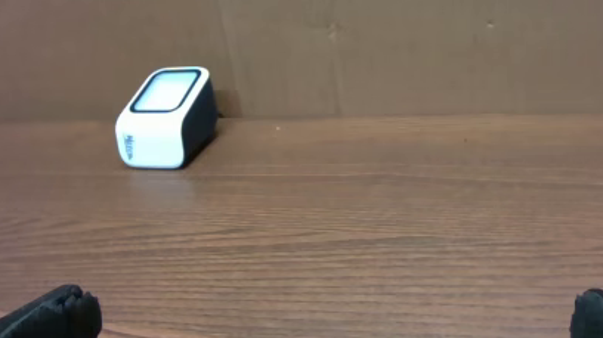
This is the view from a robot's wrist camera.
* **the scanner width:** 11.6cm.
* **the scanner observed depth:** 54.9cm.
